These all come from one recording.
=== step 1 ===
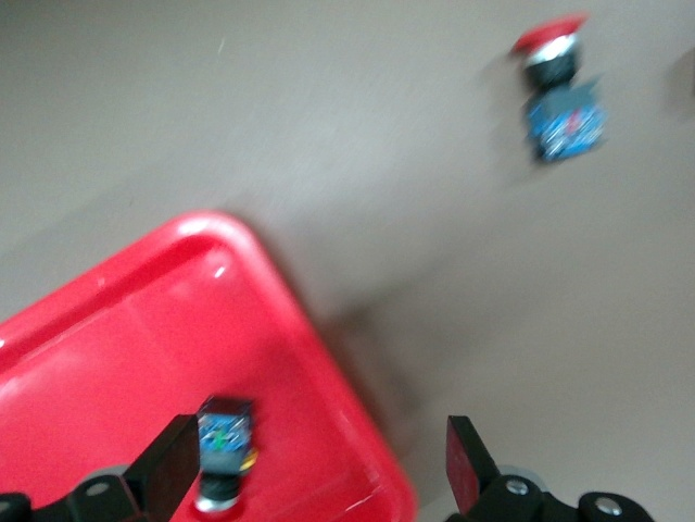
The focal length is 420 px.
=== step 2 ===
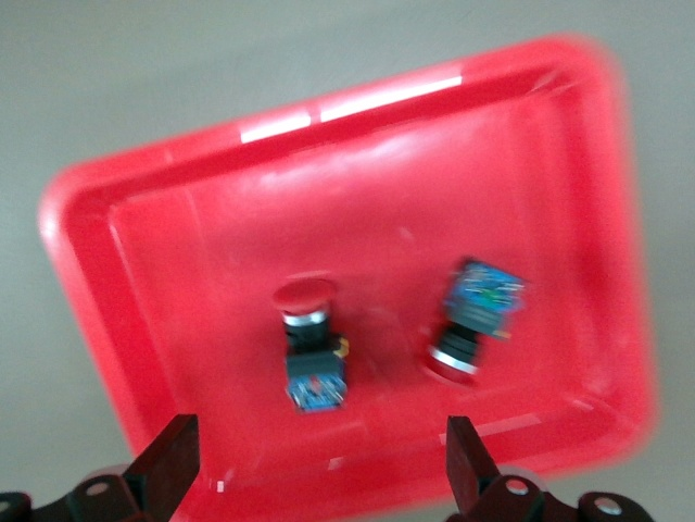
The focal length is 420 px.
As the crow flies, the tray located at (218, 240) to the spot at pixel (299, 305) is 3 in.
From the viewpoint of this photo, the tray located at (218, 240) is 11 in away.
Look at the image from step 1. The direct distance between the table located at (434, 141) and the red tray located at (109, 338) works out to 10 in.
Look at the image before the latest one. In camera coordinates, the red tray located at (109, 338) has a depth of 12 in.
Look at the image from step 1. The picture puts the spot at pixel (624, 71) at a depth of 11 in.
